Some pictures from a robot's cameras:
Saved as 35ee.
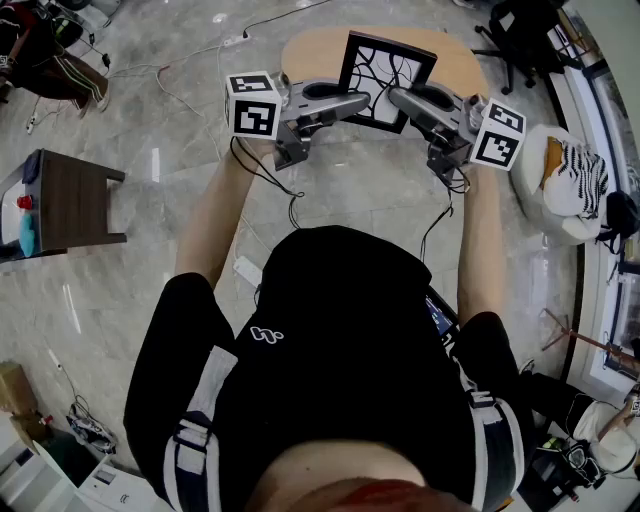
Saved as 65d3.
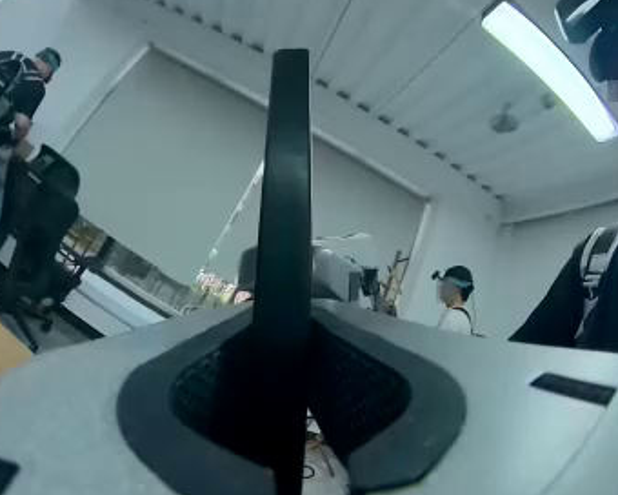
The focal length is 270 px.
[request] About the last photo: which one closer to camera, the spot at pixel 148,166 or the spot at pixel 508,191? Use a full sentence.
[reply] Comparing how far the spot at pixel 148,166 and the spot at pixel 508,191 are from the camera, the nearer is the spot at pixel 148,166.
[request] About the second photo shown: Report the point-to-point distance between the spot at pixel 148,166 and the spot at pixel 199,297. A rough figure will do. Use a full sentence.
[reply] The distance of the spot at pixel 148,166 from the spot at pixel 199,297 is about 1.3 m.
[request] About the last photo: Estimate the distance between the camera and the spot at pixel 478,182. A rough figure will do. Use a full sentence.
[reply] Measured from the camera, the spot at pixel 478,182 is 2.9 m away.
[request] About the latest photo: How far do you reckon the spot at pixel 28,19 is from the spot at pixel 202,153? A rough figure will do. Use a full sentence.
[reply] Going straight from the spot at pixel 28,19 to the spot at pixel 202,153 covers 2.8 m.
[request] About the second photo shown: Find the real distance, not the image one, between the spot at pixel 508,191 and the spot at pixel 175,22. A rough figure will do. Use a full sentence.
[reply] Measured point to point, the spot at pixel 508,191 and the spot at pixel 175,22 are 4.1 m apart.
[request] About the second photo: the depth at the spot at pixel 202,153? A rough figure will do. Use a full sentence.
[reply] Looking through the camera, the spot at pixel 202,153 is about 2.3 m away.
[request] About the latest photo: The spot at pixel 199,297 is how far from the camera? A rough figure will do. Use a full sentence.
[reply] In camera coordinates, the spot at pixel 199,297 has a depth of 2.5 m.
